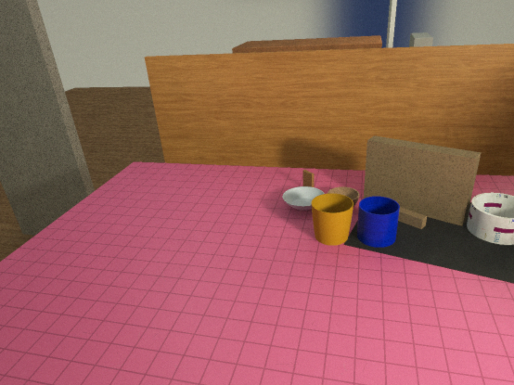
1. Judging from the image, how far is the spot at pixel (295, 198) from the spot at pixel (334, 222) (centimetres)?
23.1
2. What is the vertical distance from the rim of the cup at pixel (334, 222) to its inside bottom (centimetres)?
8.0
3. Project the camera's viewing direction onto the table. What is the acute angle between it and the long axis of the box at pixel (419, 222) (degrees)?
40
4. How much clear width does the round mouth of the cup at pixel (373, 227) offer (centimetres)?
7.7
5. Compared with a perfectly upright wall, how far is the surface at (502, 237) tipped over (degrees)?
1
